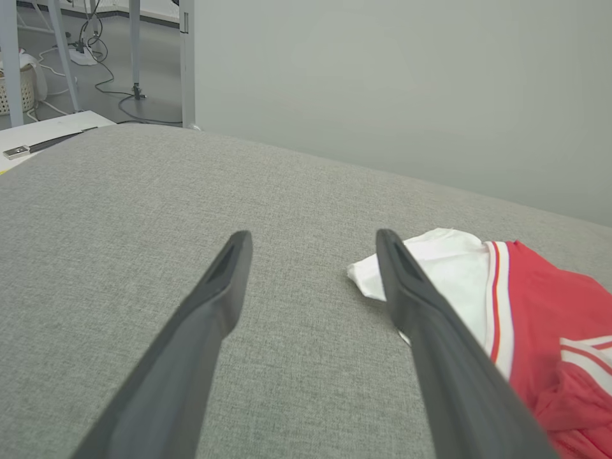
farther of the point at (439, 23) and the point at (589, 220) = point at (589, 220)
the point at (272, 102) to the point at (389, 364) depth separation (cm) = 38.7
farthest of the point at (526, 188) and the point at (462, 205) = point at (526, 188)
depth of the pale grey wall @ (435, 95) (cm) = 51.6
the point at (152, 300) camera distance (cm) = 18.6
